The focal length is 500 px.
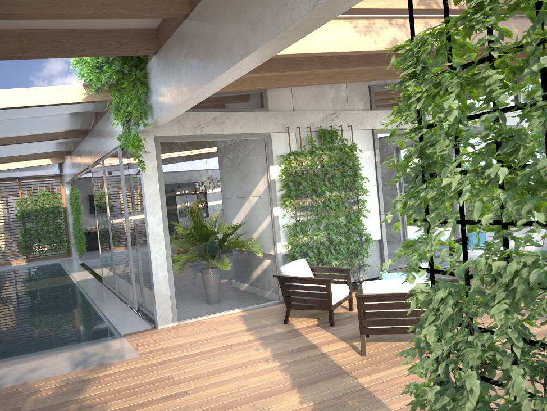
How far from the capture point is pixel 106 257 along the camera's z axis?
422 inches

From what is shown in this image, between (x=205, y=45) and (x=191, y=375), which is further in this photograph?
(x=191, y=375)

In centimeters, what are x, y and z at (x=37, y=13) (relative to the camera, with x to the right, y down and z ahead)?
(-187, -152, 397)

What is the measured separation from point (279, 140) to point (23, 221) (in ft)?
45.4

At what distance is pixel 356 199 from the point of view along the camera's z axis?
27.3 ft

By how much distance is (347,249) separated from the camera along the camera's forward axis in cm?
823

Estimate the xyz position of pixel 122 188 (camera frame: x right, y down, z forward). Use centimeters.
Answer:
(-249, -28, 824)

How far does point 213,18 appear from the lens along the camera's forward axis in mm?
4011

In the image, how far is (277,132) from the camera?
25.5 feet

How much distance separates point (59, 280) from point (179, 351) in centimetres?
875

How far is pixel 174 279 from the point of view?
7.04m

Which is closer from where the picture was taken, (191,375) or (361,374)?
(361,374)

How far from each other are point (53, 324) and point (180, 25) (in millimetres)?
5688

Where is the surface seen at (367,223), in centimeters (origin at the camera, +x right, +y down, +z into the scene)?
(162, 31, 855)

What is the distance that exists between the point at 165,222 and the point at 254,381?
3018mm

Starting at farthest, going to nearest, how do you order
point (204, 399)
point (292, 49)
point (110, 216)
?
point (110, 216) → point (292, 49) → point (204, 399)

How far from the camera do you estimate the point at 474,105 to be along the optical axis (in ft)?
6.67

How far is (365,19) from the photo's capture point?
18.9 ft

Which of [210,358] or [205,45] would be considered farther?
[210,358]

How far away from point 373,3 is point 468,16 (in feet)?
8.23

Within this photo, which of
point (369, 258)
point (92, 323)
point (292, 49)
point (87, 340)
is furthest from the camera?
point (369, 258)

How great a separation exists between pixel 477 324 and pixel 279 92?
6213 millimetres

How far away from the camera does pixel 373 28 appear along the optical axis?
582 cm
